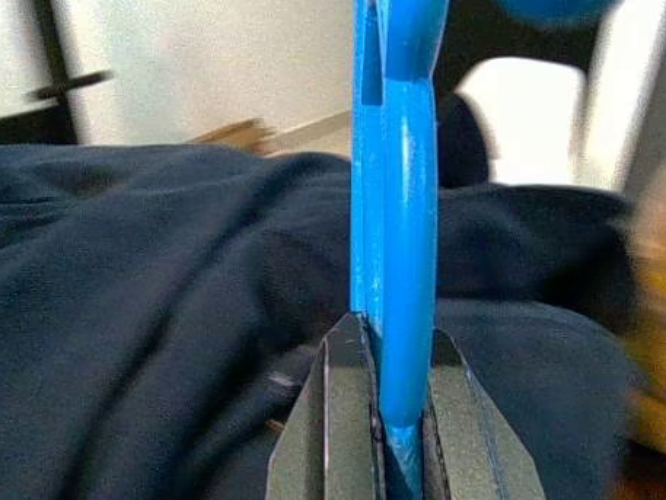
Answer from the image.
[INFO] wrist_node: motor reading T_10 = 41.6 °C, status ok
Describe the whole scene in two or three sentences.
A bright blue, glossy object stands upright in the middle, held between dark gripper jaws at the bottom of the view. Behind it is a spread of dark navy fabric with soft folds. The background is blurry, with a pale wall on the left and a white shape at the upper right.
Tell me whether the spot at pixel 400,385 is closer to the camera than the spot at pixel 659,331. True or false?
true
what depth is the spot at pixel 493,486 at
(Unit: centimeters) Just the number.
6.9
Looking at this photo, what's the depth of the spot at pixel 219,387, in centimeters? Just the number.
16.4
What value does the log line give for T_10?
41.6 °C
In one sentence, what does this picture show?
A gripper holds a shiny blue object in front of rumpled dark navy fabric in an indoor space.
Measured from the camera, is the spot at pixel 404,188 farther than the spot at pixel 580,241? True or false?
false
